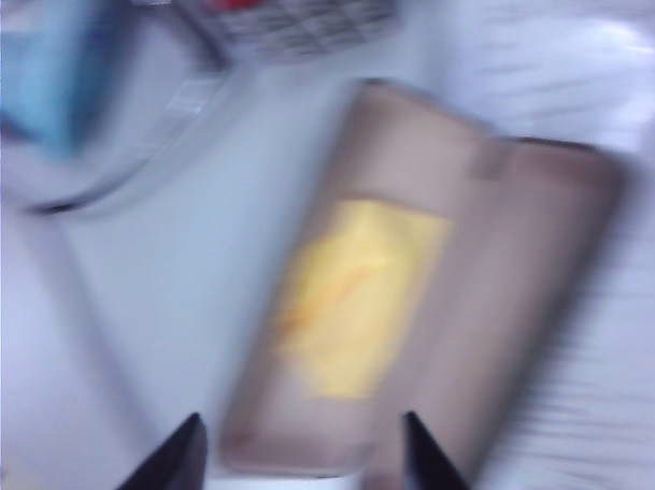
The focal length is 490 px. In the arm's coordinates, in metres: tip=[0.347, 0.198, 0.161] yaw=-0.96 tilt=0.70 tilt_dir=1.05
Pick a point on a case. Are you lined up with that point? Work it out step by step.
Case: pixel (430, 286)
Spot straight below the gripper: (429, 338)
Gap right in the picture ≈ 0.000 m
Gap up in the picture ≈ 0.022 m
Picture right, in the arm's axes = (cos(yaw), sin(yaw)) = (cos(-0.96), sin(-0.96)) = (0.574, -0.819)
Picture up, in the arm's axes = (-sin(yaw), cos(yaw)) = (0.819, 0.574)
Move = gap right · picture right + gap up · picture up = 0.000 · (0.574, -0.819) + 0.022 · (0.819, 0.574) = (0.018, 0.013) m
Target = tip + move = (0.347, 0.198) + (0.018, 0.013) = (0.365, 0.211) m
Distance to move = √(0.018² + 0.013²) = 0.022 m
Lined up (within 0.02 m)? 0.022 ≥ 0.02, so no
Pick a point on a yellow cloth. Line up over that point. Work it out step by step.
Yellow cloth: pixel (355, 298)
Spot straight below the gripper: (429, 338)
Gap right in the picture ≈ -0.031 m
Gap up in the picture ≈ 0.017 m
Picture right, in the arm's axes = (cos(yaw), sin(yaw)) = (cos(-0.96), sin(-0.96)) = (0.574, -0.819)
Picture up, in the arm's axes = (-sin(yaw), cos(yaw)) = (0.819, 0.574)
Move = gap right · picture right + gap up · picture up = -0.031 · (0.574, -0.819) + 0.017 · (0.819, 0.574) = (-0.004, 0.035) m
Target = tip + move = (0.347, 0.198) + (-0.004, 0.035) = (0.343, 0.233) m
Distance to move = √((-0.004)² + 0.035²) = 0.035 m
Already lined up (within 0.02 m)? 0.035 ≥ 0.02, so no
